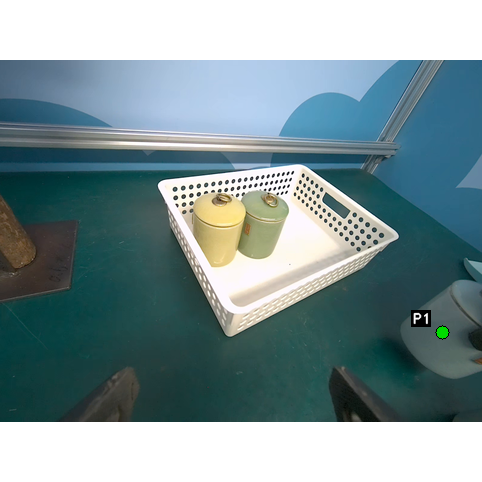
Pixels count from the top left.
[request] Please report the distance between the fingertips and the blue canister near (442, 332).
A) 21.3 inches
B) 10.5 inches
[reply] B
